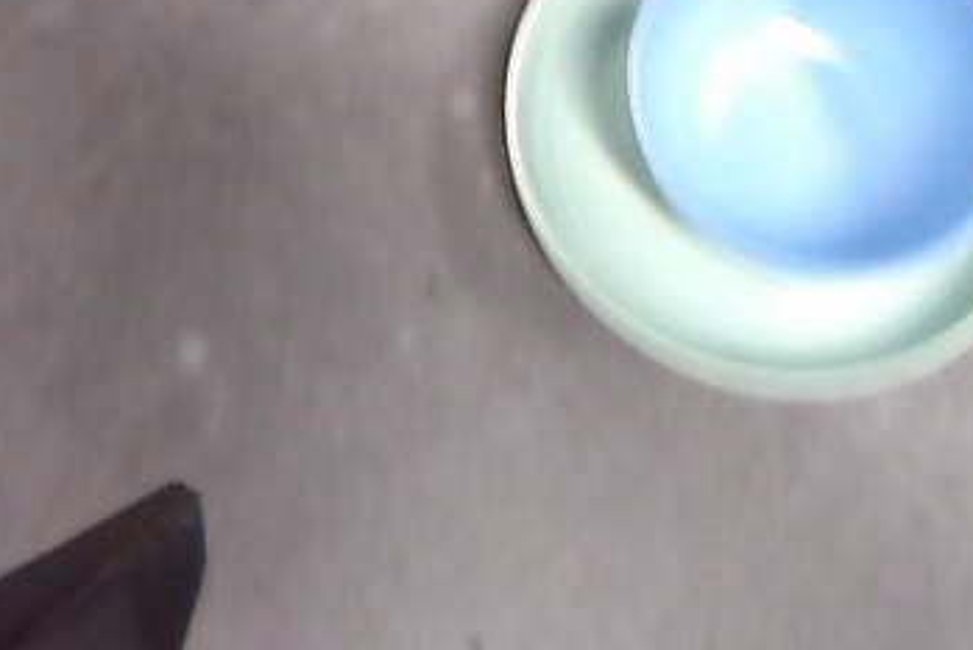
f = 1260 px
Based on this photo, does the end effector appear left of the bowl seen at (826, 90)? yes
What 3D move in camera directions (left/right, up/down, forward/back) takes the plate seen at (570, 165) to the position of the bowl seen at (826, 90)? right by 9.3 cm, up by 2.9 cm, forward by 2.3 cm
